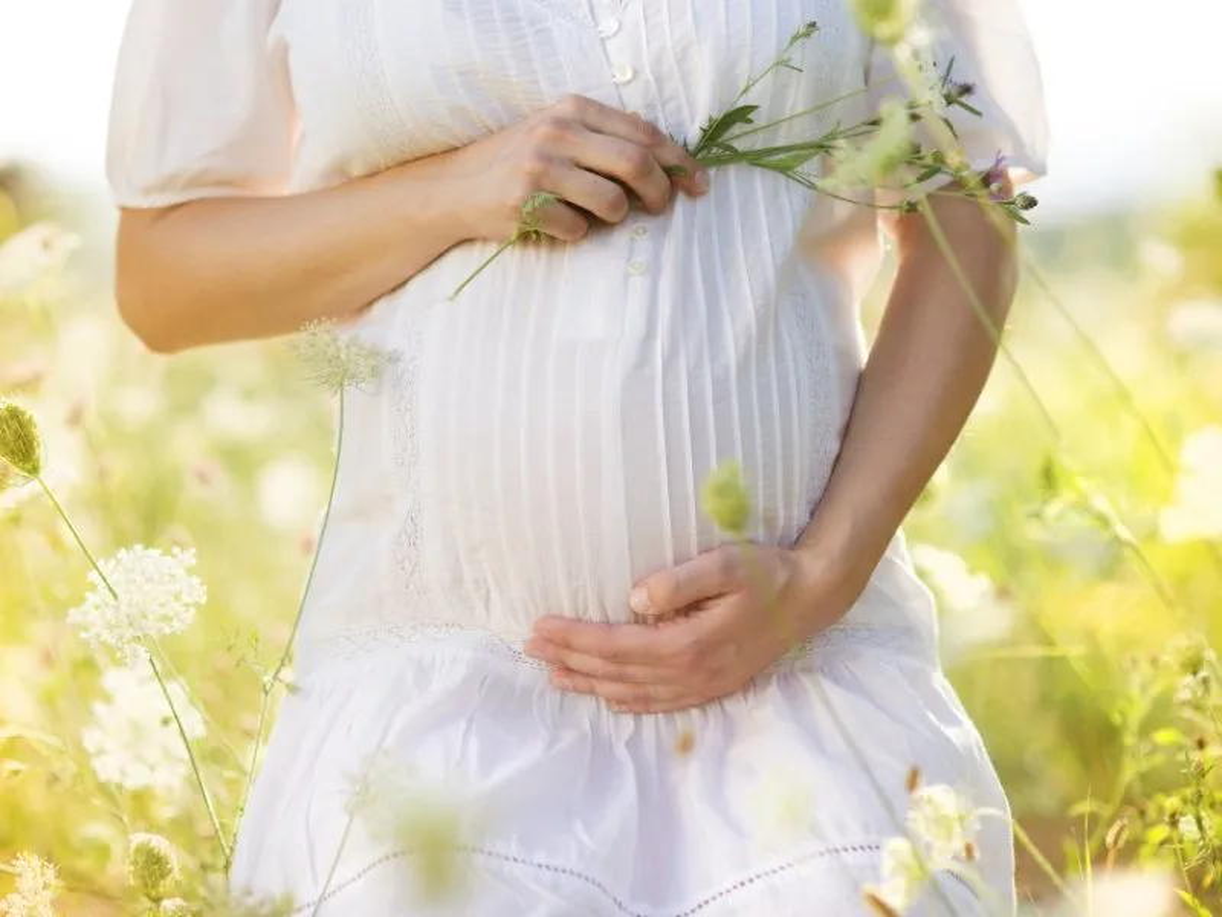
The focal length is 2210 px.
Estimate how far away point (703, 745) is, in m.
1.271
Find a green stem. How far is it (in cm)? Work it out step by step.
Location: (289, 641)
Edges: (234, 833), (339, 393)
Size in pixels = sqrt((339 - 234)**2 + (833 - 393)**2) = 452 px
Actual size ~ 25.0 cm
Depth = focal length * actual size / size in pixels = 2210 * 25.0 / 452 = 122.2 cm
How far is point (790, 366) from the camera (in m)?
1.277
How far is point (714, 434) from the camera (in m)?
1.252
